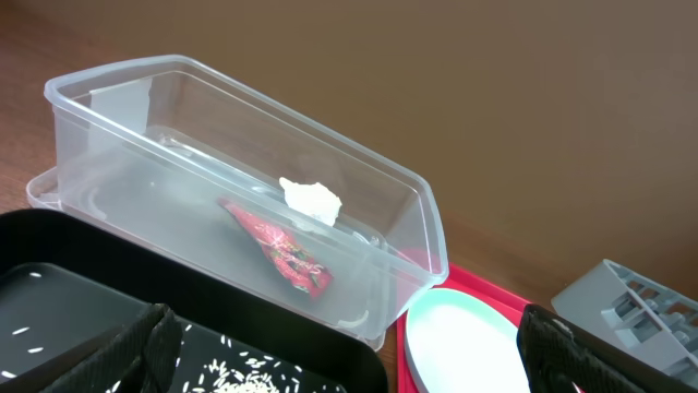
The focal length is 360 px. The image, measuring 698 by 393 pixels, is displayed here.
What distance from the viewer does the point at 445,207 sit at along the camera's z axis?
0.66 meters

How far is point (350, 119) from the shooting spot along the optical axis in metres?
0.59

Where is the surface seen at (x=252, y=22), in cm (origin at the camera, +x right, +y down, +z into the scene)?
(-14.9, -26.5, 53.3)

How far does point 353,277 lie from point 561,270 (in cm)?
58.1

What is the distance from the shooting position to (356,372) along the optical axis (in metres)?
0.26

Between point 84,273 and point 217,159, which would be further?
point 217,159

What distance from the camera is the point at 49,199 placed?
27.9 cm

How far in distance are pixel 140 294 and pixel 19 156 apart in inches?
7.21

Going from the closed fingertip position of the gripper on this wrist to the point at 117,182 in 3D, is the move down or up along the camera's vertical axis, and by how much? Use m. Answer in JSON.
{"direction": "up", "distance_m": 0.045}

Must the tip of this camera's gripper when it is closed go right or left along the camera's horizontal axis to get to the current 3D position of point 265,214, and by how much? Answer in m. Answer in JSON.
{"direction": "left", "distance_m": 0.059}

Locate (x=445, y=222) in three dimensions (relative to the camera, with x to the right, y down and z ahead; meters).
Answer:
(0.165, 0.043, 0.616)

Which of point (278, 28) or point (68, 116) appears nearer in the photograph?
point (68, 116)

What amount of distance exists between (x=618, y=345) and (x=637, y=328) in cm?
3.1

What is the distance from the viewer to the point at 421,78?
555 millimetres

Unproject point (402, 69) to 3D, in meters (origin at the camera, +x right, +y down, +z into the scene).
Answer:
(0.082, -0.199, 0.550)

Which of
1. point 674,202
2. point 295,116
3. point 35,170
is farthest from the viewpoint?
point 674,202

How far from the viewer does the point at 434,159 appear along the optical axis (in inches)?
24.27

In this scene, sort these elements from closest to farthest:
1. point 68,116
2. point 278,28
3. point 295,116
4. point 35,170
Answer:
point 68,116 < point 35,170 < point 295,116 < point 278,28

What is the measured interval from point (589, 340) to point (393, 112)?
0.54m

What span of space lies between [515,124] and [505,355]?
14.39 inches

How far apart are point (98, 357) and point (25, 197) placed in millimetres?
297

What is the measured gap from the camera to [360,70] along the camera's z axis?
556mm

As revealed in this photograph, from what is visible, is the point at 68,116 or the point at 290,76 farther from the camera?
the point at 290,76

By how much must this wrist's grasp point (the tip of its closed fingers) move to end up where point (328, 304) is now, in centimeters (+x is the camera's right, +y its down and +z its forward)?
(-1.7, 5.3, 19.3)

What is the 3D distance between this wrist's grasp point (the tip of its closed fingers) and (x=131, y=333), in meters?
0.05

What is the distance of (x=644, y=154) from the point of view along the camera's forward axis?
0.59m

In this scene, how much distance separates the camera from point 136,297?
9.81 inches
